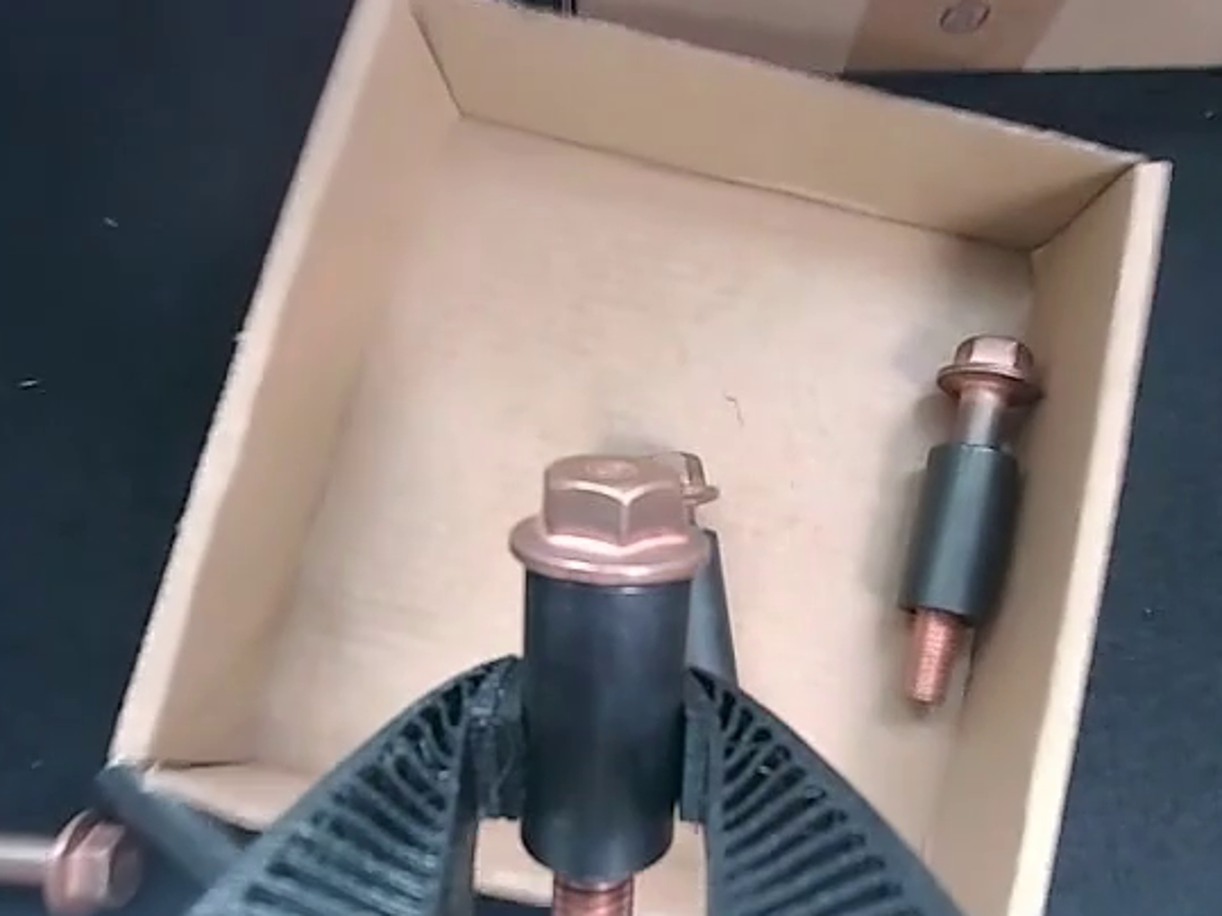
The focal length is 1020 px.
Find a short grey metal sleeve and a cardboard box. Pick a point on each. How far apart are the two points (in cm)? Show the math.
Short grey metal sleeve: pixel (971, 481), depth ~ 20.1 cm
Cardboard box: pixel (567, 236), depth ~ 22.9 cm
Gap in the image plane ~ 9.8 cm
Depth gap = 22.9 - 20.1 = 2.8 cm
Distance = sqrt(gap in the image plane**2 + depth gap**2) = sqrt(9.8**2 + 2.8**2) = 10.2 cm
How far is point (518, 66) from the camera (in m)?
0.208
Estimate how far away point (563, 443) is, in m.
0.220
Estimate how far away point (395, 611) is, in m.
0.215
